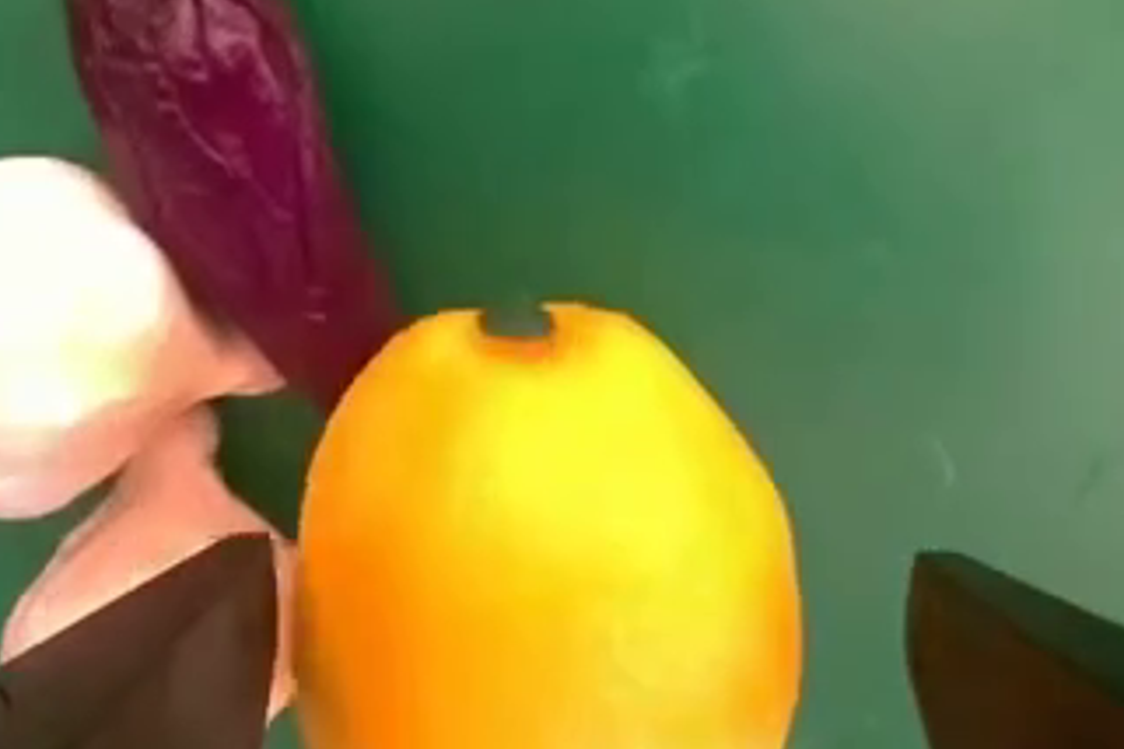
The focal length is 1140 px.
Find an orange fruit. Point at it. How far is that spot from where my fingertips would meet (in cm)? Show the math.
Where the fingertips would meet: at (606, 580), depth: about 10.9 cm
Orange fruit: at (551, 624), depth: about 8.0 cm
Forward = object depth - fingertip depth = 8.0 - 10.9 = -2.9 cm
Right of the fingertips: about -0.7 cm
Down from the fingertips: about -0.2 cm
Straight-line distance = sqrt(forward^2 + right^2 + down^2) = sqrt((-2.9)^2 + (-0.7)^2 + (-0.2)^2) = 3.0 cm
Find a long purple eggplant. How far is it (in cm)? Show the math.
Pixel: (194, 68)
Edges: (118, 188), (323, 117)
Apparent size = sqrt((323 - 118)^2 + (188 - 117)^2) = 217 px
Physical size: about 1.9 cm
Distance from the camera = focal length * physical size / apparent size = 1140 * 1.9 / 217 = 10.0 cm
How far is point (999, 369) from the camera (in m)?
0.121
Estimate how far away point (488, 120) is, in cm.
11.3
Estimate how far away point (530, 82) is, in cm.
11.2
